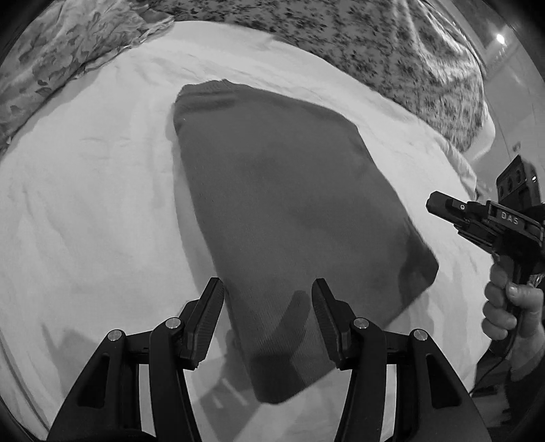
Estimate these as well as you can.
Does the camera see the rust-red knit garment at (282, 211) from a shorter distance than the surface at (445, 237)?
Yes
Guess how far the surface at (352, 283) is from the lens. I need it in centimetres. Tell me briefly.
16.1 cm or so.
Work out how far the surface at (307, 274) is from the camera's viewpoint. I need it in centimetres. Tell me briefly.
Depth: 14.4 cm.
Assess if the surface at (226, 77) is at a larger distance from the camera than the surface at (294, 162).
Yes
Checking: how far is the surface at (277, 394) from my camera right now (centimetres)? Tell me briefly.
Approximately 10.4 cm.
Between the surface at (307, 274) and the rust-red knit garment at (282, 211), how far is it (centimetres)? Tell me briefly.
I get 5.1 cm.
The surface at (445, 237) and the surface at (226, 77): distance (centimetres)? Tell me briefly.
I get 51.5 cm.
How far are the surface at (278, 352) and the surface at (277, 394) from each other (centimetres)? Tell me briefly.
About 3.4 cm, straight-line.
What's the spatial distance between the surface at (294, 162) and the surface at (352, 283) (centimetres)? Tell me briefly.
I get 11.7 cm.
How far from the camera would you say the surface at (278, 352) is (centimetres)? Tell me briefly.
11.1 cm, roughly.
